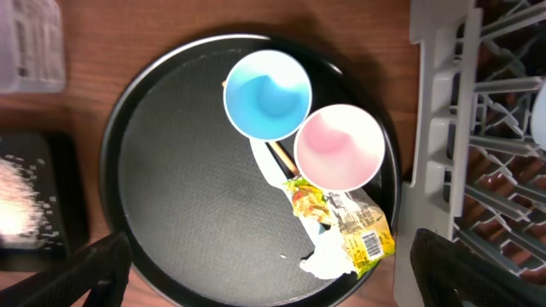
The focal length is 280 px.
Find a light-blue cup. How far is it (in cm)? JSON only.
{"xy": [268, 96], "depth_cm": 31.2}
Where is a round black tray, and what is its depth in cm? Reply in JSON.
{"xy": [218, 240], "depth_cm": 35.7}
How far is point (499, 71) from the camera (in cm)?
27.5
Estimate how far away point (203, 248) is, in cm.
36.2
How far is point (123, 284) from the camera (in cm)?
9.2
